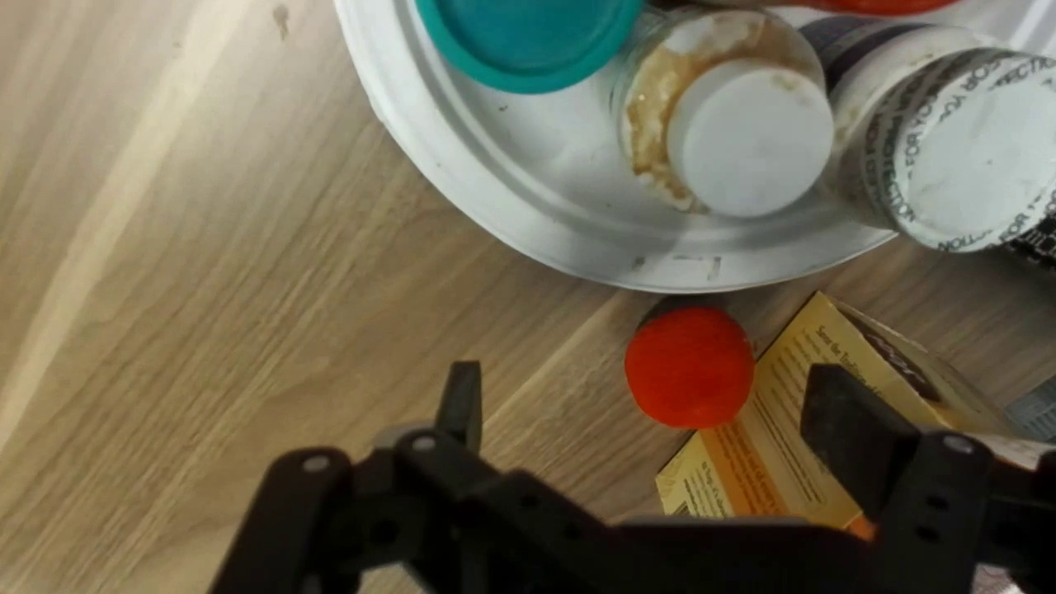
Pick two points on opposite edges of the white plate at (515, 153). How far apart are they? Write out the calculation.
Real size ≈ 15.1 cm
Edge pixels: (352, 55), (778, 281)
Size in the image = sqrt((778 - 352)^2 + (281 - 55)^2) = 482 px
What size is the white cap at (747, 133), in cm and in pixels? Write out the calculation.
Real size ≈ 2.8 cm
Edge pixels: (688, 88), (812, 183)
Size in the image = sqrt((812 - 688)^2 + (183 - 88)^2) = 156 px
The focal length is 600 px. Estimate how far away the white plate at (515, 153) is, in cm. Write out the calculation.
Depth = focal length * real size / size in the image = 600 * 15.1 / 482 = 18.8 cm
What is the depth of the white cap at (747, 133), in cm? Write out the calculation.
Depth = focal length * real size / size in the image = 600 * 2.8 / 156 = 10.8 cm
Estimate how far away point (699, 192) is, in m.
0.11
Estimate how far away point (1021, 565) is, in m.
0.11
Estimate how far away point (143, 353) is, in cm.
23.9
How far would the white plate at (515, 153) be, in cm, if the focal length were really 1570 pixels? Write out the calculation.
Depth = focal length * real size / size in the image = 1570 * 15.1 / 482 = 49.2 cm
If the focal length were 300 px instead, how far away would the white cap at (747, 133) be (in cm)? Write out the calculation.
Depth = focal length * real size / size in the image = 300 * 2.8 / 156 = 5.4 cm
